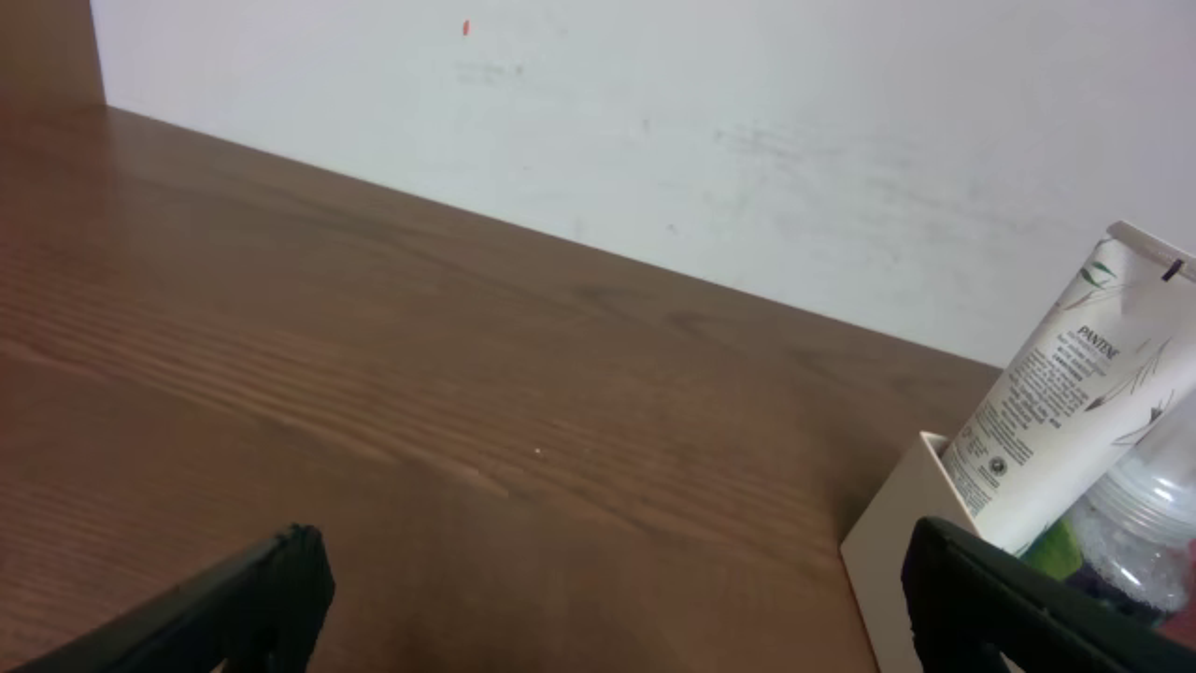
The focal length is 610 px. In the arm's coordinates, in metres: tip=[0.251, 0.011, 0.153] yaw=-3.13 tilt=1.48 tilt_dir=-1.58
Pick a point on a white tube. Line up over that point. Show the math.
White tube: at (1097, 374)
Going straight down, the gripper lands: below the image
Offset right in the image ≈ 0.206 m
Offset up in the image ≈ 0.133 m
Image right, in the arm's axes = (cos(yaw), sin(yaw)) = (cos(-3.13), sin(-3.13)) = (-1.000, -0.012)
Image up, in the arm's axes = (-sin(yaw), cos(yaw)) = (0.012, -1.000)
Move = offset right · image right + offset up · image up = 0.206 · (-1.000, -0.012) + 0.133 · (0.012, -1.000) = (-0.204, -0.135) m
New position = tip + move = (0.251, 0.011) + (-0.204, -0.135) = (0.047, -0.124) m
Length of the move = √((-0.204)² + (-0.135)²) = 0.245 m
Already lined up (within 0.02 m)? 0.245 ≥ 0.02, so no
